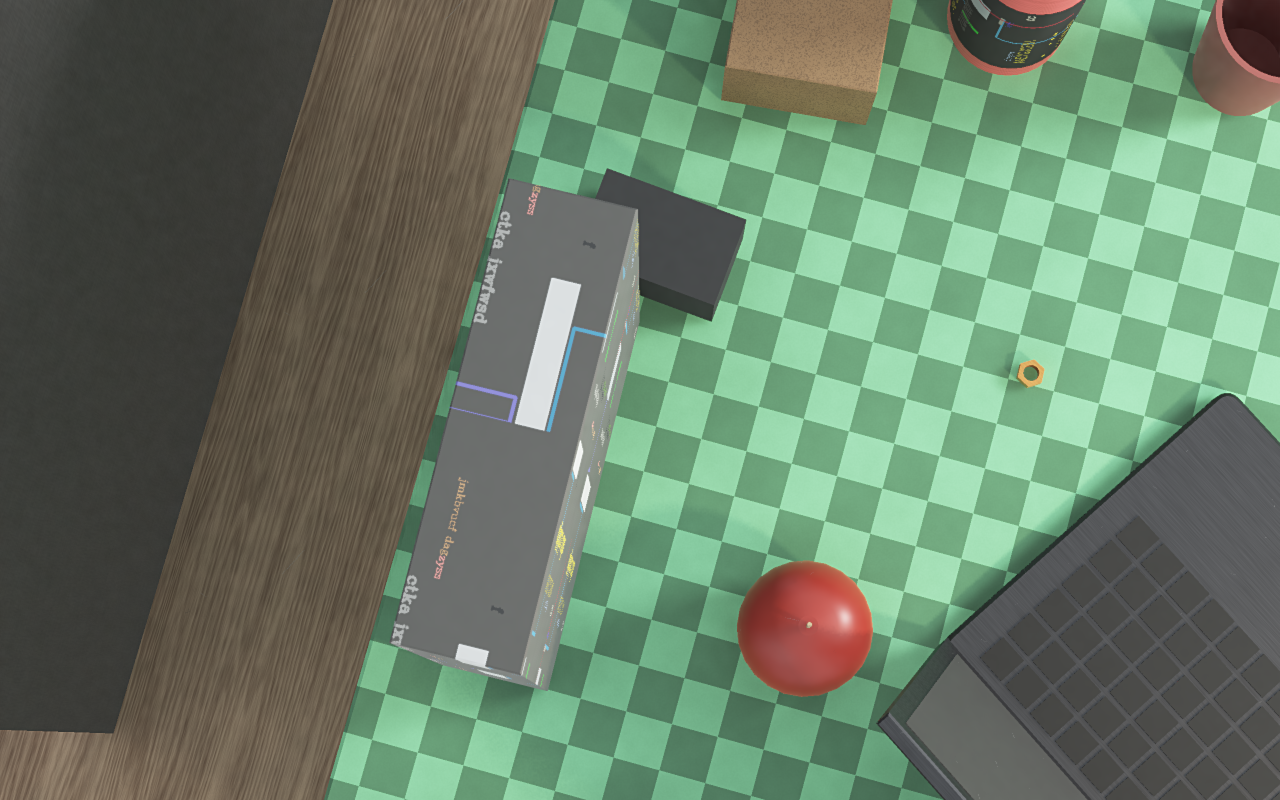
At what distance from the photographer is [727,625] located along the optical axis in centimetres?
139.5

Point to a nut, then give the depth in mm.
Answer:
(1036, 367), 1406 mm

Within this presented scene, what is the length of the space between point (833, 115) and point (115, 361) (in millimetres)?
727

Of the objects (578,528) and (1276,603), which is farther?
(1276,603)

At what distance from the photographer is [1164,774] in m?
1.371

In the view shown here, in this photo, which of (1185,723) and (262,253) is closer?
(1185,723)

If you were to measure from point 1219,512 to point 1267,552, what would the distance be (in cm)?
3.2

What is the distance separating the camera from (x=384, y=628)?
1.395 metres

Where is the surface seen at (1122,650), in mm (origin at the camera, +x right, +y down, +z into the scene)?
(248, 129, 1380)

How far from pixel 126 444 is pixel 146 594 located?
268 mm

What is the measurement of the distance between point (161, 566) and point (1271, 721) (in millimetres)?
1200

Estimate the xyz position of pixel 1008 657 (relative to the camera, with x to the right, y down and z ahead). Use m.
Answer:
(0.190, 0.133, 1.379)

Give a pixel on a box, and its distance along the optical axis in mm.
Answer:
(525, 438), 1109 mm

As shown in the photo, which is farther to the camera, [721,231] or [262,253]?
[262,253]

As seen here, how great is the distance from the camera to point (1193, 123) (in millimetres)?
1429

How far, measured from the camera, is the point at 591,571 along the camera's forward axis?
139.8 cm

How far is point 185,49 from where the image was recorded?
1.902 meters

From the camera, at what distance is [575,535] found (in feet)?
4.186

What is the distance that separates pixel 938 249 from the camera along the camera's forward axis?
1.420 meters
